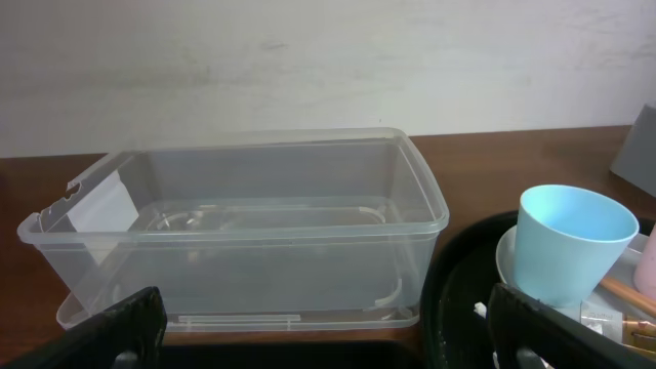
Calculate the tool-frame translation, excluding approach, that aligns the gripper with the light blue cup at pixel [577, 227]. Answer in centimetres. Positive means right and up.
21.7, -8.7
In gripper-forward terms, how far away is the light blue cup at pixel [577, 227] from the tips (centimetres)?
17.1
